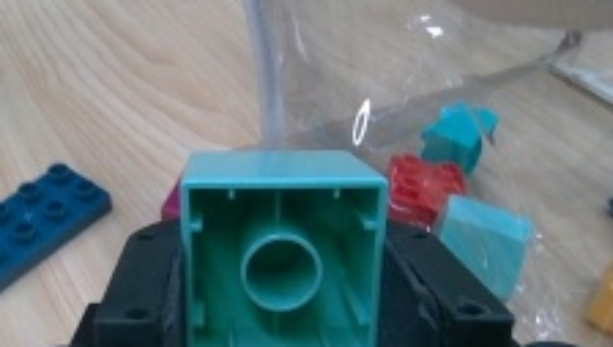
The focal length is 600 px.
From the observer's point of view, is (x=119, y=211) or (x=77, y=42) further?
(x=77, y=42)

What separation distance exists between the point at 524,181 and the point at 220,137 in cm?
15.2

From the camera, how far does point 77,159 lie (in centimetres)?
27.2

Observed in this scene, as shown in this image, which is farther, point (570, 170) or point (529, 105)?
point (529, 105)

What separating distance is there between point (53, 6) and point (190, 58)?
0.350 feet

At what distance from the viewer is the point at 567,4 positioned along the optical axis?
0.454 ft

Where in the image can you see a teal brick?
(280,258)

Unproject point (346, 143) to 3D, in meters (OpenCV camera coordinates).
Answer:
(0.018, -0.014, 0.303)

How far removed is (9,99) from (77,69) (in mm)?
44

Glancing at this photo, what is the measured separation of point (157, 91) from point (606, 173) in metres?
0.24

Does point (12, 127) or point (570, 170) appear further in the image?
point (570, 170)

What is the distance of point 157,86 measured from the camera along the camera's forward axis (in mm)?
327

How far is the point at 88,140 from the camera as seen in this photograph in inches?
11.21

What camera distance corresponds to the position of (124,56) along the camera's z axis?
13.59 inches

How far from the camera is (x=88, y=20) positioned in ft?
1.22

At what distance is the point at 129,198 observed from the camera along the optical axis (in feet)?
0.85

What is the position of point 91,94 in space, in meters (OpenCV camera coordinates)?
(-0.116, -0.043, 0.313)

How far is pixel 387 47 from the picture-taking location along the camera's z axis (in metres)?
0.39
